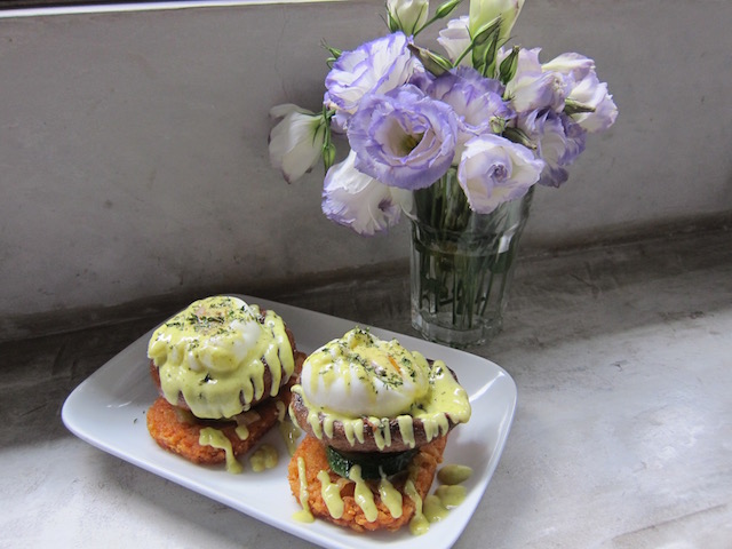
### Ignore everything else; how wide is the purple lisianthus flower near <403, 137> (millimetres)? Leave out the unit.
59

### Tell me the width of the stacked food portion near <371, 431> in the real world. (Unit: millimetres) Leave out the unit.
90

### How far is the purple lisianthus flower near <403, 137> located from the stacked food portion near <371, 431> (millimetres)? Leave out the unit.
166

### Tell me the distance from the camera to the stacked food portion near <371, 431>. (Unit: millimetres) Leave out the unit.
577

